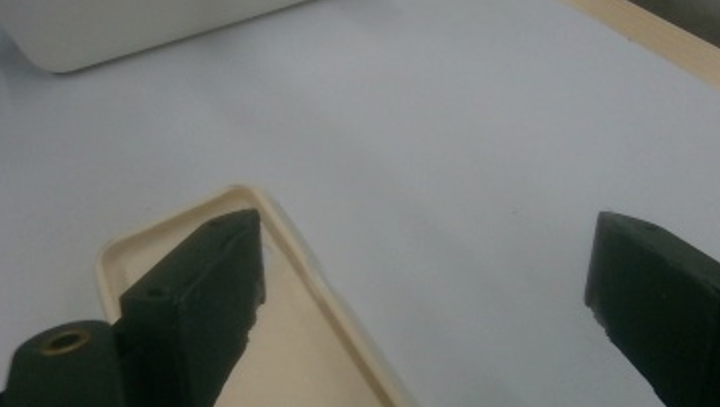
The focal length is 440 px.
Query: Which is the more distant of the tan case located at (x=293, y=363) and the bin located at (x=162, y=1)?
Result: The bin
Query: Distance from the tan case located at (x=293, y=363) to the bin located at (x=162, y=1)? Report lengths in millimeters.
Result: About 246 mm
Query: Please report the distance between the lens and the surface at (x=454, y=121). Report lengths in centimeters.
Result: About 27.2 cm
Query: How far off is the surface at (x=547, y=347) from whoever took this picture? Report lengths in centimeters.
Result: About 18.6 cm
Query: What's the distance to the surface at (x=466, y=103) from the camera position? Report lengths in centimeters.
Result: About 28.1 cm
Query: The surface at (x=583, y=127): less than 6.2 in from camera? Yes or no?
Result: No
